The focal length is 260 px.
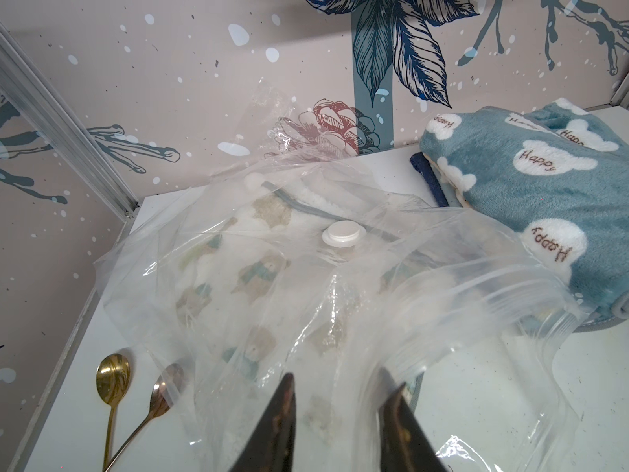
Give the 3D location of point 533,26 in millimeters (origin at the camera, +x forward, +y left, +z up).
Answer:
(502, -449, 402)

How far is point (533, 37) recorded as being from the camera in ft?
1.69

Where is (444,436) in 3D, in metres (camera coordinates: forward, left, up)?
(0.270, -0.136, -0.195)

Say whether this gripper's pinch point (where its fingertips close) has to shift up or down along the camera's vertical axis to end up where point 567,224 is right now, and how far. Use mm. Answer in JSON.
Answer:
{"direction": "up", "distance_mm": 60}

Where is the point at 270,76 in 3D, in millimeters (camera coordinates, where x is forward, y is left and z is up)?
(514, 84, 290)

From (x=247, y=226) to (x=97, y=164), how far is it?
1.246 feet

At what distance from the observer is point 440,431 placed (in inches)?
10.73

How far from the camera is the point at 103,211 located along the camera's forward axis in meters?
0.59

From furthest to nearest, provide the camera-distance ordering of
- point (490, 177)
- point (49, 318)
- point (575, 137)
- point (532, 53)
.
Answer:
point (532, 53)
point (49, 318)
point (575, 137)
point (490, 177)

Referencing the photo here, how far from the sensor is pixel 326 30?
47.4 cm

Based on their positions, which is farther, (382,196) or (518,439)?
(382,196)

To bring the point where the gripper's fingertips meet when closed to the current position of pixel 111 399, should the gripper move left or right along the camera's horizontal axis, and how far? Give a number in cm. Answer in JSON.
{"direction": "left", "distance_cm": 25.5}

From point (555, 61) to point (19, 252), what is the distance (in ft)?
3.48

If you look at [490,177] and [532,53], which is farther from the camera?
[532,53]

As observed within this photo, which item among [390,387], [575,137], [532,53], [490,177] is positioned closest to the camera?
[390,387]

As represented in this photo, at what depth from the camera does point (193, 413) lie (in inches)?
12.76

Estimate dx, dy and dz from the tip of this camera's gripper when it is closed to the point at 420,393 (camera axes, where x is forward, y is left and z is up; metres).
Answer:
(0.201, -0.115, -0.119)

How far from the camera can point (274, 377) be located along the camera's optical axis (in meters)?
0.30

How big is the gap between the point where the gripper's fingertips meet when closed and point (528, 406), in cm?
30.9

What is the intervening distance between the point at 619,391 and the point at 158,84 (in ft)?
2.55

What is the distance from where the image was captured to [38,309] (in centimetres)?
44.1

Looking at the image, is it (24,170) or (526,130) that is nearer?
(526,130)

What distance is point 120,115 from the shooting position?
0.53 metres

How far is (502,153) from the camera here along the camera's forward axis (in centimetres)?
32.5

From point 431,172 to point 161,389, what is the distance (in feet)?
1.71

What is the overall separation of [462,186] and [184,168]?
56.6 cm

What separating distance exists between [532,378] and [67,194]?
769 mm
